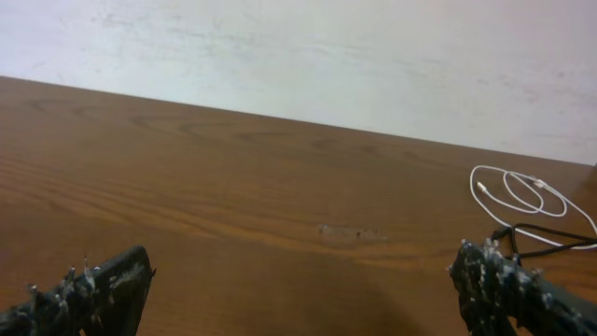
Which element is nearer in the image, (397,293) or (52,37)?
(397,293)

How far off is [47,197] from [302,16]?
45.9cm

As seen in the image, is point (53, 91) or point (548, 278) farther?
point (53, 91)

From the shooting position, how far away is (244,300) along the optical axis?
0.267m

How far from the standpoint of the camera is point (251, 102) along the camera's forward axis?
61.5cm

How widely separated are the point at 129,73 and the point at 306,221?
1.646 ft

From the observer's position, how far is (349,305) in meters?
0.273

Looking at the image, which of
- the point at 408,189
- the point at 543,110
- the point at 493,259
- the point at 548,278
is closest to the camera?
the point at 493,259

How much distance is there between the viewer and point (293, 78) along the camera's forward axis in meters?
0.582

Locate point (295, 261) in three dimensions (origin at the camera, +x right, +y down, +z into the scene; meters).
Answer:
(0.000, 0.097, 0.310)

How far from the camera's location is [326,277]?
297 mm

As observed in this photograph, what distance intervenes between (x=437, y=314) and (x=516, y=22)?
1.608 ft

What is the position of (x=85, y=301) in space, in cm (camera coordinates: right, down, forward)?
(-4.7, 3.0, 6.6)

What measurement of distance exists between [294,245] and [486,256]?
0.262 meters

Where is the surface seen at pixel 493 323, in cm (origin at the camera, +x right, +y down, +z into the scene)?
(5.3, 4.2, 8.0)

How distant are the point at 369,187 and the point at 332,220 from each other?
0.102m

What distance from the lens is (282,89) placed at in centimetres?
59.4

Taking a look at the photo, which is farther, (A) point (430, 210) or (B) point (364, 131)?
(B) point (364, 131)

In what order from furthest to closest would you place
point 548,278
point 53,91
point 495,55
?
point 53,91 → point 495,55 → point 548,278

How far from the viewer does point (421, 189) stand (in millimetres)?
451

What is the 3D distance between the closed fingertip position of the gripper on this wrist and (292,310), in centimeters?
19.1

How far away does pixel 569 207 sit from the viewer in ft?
1.469

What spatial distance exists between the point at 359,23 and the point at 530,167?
40.6 centimetres

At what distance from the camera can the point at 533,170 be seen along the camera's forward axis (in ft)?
1.774

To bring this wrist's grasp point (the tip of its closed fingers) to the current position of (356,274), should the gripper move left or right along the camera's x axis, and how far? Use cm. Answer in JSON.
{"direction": "right", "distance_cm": 6.1}

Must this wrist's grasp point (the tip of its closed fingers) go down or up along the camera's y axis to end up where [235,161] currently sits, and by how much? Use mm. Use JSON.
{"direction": "up", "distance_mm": 42}

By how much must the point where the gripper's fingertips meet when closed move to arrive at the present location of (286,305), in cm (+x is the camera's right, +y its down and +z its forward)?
(-0.8, 8.8, 17.2)
